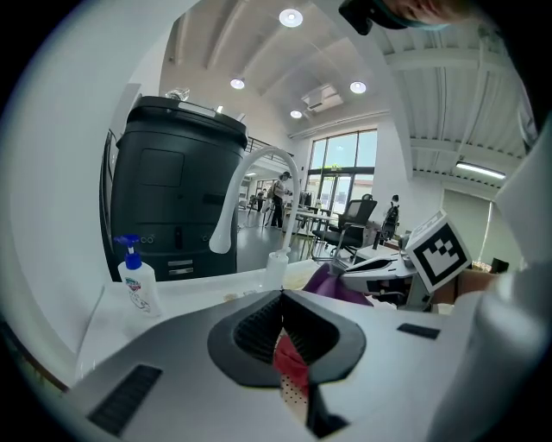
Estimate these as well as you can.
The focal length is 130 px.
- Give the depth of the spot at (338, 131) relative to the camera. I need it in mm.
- roughly 4485 mm
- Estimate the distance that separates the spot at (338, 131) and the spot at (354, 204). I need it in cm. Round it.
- roughly 474 cm
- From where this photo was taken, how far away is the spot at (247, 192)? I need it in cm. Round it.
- roughly 577 cm
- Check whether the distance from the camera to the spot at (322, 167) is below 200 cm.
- no
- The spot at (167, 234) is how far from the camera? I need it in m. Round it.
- roughly 0.39 m
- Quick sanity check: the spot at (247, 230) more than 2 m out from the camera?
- yes
